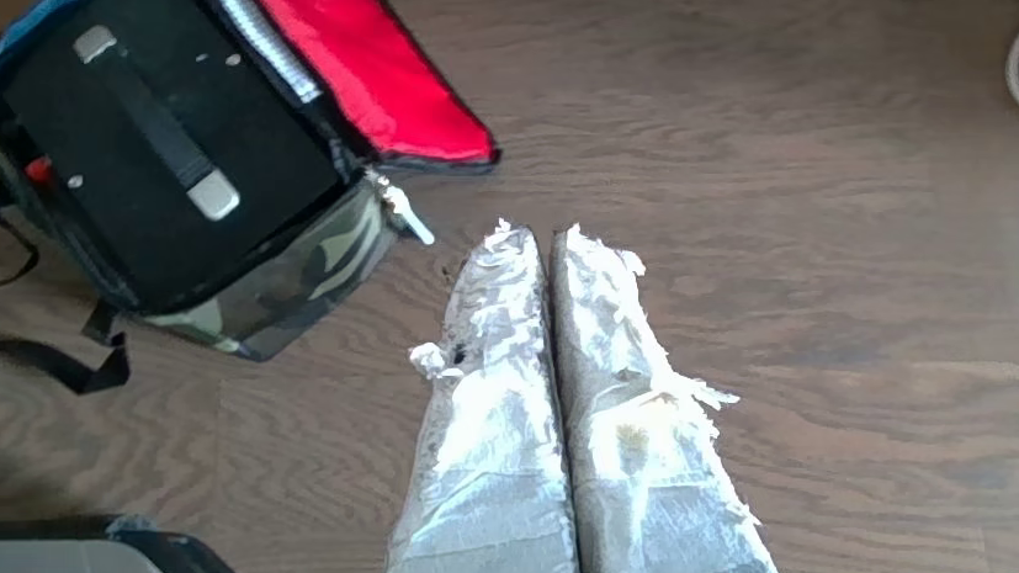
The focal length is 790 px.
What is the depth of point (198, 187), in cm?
56.4
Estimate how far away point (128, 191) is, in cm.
57.6
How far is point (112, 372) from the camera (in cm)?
64.7
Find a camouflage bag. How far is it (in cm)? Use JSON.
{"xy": [288, 0], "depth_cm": 62.7}
